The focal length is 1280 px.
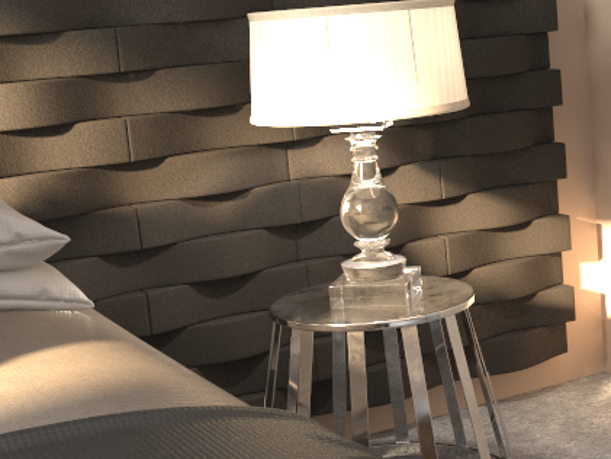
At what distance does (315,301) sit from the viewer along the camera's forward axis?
2805 mm

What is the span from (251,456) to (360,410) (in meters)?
1.16

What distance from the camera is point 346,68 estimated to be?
2.47 meters

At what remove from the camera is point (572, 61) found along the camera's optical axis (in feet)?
11.5

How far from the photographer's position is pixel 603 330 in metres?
3.65

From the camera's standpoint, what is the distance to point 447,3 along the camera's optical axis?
257cm

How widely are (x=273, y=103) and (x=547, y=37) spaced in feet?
3.72

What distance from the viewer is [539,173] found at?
3.40 meters

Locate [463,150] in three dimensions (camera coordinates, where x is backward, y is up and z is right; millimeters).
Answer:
(-3296, 206, 412)

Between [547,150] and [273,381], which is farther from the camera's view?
[547,150]

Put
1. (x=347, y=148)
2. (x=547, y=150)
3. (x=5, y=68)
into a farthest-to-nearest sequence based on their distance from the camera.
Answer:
(x=547, y=150)
(x=347, y=148)
(x=5, y=68)

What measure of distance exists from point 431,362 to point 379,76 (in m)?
1.09

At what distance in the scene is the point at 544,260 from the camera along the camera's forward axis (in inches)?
136

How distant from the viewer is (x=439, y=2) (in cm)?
254

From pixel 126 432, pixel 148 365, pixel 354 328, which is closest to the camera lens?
pixel 126 432

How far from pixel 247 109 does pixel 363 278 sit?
1.84 feet

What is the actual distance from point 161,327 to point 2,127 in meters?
0.57

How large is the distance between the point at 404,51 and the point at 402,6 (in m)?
0.09

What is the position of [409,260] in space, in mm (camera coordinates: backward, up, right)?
(-3258, -80, 269)

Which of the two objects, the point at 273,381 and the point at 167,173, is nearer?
the point at 273,381

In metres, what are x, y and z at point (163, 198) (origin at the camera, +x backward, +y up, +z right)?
(-2.97, 0.07, -0.32)

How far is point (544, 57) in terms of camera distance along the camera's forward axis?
340 centimetres

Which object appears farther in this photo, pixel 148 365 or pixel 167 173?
pixel 167 173
